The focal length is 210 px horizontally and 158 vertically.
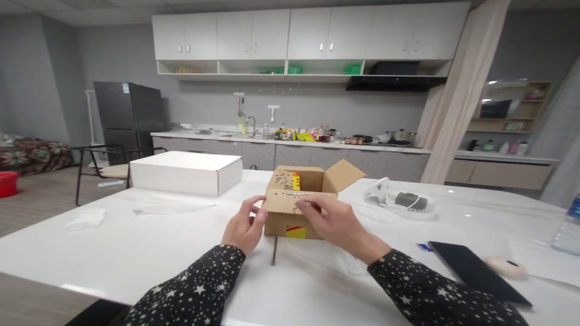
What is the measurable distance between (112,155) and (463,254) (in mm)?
3553

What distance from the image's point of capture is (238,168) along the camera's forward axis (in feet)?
2.854

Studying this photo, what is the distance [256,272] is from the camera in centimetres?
37.3

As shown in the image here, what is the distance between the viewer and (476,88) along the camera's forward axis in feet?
6.027

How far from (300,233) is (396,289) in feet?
0.774

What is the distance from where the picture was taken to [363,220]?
0.622 meters

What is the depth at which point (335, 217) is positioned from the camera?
0.307 m

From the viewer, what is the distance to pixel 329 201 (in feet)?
1.020

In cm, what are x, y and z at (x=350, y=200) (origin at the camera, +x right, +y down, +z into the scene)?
(21.4, 17.7, 75.4)

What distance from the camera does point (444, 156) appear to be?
2130mm

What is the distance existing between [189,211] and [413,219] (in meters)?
0.667

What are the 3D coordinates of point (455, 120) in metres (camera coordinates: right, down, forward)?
(1.555, -0.538, 2.066)

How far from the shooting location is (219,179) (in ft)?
2.316

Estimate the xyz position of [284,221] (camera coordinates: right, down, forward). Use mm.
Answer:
(-15, 179, 481)

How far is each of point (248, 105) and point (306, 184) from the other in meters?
2.541

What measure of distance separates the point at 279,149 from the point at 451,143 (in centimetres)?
169.5

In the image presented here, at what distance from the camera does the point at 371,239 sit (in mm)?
320
